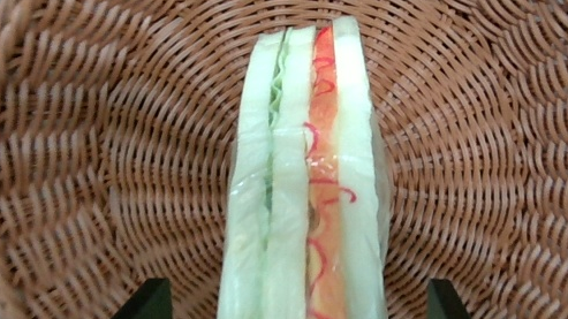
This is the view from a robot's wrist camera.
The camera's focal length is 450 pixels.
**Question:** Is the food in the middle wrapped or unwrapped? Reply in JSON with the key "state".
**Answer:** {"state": "wrapped"}

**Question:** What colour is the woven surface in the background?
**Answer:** The woven surface is brown.

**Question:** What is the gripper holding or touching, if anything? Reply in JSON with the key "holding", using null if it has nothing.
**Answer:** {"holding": null}

**Question:** What's the depth of the basket weave at (517, 127) in this frame? Report lengths in cm. Digits only.
**Answer:** 22.1

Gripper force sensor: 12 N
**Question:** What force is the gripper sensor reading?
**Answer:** The gripper force sensor reads 12 N.

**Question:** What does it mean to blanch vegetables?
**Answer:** Boil briefly, then cool in ice water.

